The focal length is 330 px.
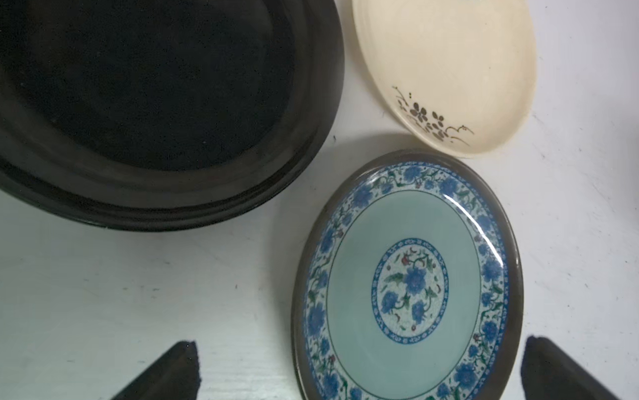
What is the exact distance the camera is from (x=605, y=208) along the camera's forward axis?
0.896 ft

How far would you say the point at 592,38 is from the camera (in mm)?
280

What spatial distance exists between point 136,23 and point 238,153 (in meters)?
0.063

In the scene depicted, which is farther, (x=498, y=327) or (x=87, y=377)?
(x=498, y=327)

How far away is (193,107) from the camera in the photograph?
15.1cm

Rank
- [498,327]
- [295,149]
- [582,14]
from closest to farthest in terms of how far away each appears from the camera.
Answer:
[295,149], [498,327], [582,14]

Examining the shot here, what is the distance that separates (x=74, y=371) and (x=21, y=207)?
0.190ft

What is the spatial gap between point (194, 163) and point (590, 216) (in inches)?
12.17

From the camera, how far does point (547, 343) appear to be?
8.5 centimetres

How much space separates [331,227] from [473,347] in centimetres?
11.9

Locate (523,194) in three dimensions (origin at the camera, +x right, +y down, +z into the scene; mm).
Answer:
(153, -4, 234)

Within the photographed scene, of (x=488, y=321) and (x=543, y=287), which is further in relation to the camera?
(x=543, y=287)

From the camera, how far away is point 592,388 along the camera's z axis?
0.226ft

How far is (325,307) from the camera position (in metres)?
0.172

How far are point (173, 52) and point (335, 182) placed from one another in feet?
0.304

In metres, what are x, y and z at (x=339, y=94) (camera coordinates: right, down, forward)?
(0.010, -0.049, 0.162)

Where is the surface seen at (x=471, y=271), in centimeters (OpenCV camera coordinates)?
(9.9, 4.3, 21.0)

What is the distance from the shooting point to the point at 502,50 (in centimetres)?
22.3

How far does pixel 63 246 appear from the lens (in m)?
0.138

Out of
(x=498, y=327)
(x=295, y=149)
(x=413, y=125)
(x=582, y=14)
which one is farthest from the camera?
(x=582, y=14)

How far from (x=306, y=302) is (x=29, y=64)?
0.134m

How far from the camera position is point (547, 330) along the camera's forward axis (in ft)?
0.778

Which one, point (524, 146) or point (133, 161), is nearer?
point (133, 161)
